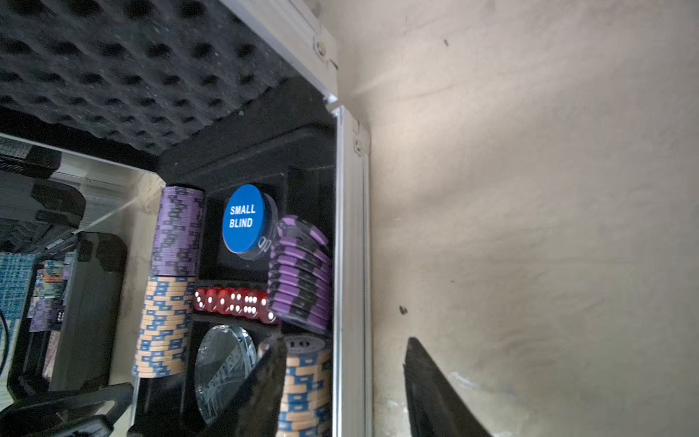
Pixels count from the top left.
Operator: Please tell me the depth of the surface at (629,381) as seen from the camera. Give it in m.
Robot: I'd say 0.08 metres.
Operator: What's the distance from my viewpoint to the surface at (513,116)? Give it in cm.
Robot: The surface at (513,116) sits about 12 centimetres away.
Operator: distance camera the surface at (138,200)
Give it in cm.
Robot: It's roughly 37 centimetres from the lens.
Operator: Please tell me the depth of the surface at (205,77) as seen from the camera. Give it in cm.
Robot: That's 13 centimetres.
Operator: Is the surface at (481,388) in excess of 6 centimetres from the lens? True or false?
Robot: True.
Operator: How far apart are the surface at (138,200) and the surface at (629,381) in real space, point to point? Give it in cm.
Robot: I get 50 centimetres.
